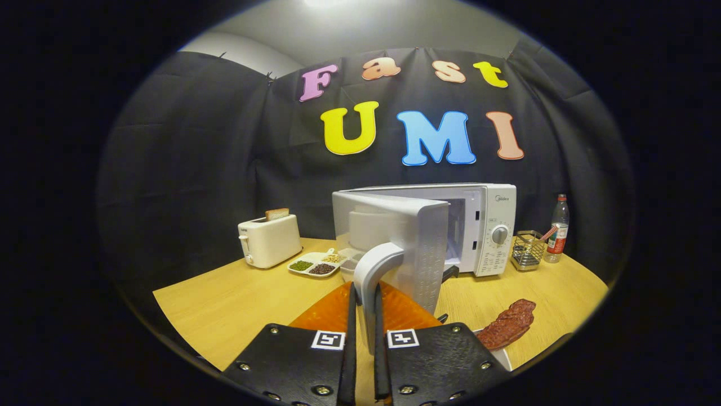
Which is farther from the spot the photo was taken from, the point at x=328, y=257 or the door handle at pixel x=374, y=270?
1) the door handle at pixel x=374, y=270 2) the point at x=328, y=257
2
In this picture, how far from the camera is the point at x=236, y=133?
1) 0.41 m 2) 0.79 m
2
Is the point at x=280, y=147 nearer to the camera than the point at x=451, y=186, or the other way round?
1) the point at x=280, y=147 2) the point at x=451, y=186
2
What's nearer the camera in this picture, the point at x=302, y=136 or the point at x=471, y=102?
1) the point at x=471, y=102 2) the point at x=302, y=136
1
